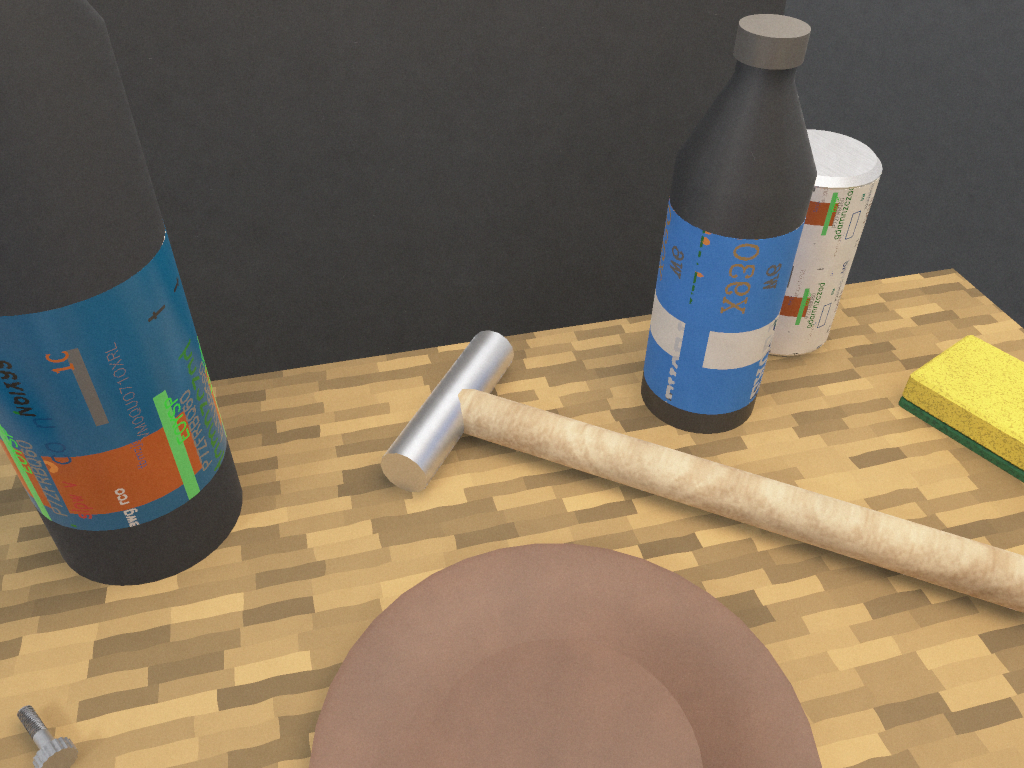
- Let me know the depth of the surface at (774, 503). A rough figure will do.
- ~41cm
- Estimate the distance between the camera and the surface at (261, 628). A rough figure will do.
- ~38cm
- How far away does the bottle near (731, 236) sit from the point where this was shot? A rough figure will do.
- ~39cm
